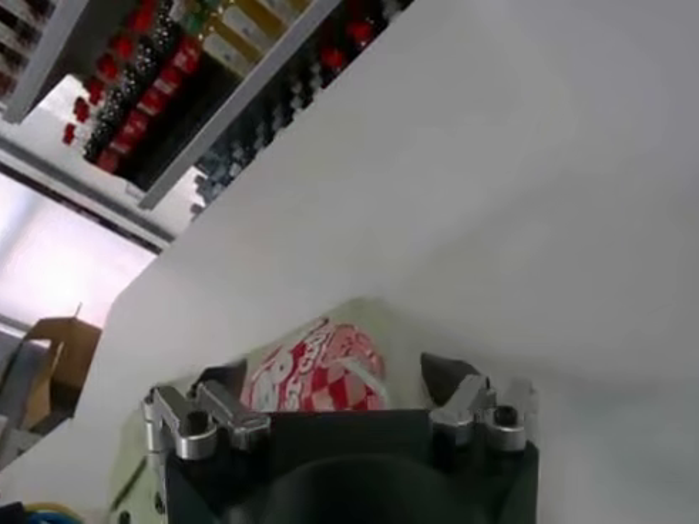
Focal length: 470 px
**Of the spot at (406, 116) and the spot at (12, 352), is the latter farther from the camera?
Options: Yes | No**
Yes

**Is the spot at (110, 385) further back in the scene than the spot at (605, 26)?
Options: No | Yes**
Yes

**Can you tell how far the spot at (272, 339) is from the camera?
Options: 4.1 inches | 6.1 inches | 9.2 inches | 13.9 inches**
13.9 inches

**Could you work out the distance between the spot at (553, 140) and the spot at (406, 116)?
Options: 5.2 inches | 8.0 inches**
5.2 inches

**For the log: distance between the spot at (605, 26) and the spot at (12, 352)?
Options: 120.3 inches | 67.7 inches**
120.3 inches

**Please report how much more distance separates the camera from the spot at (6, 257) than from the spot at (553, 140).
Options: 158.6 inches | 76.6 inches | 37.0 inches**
76.6 inches

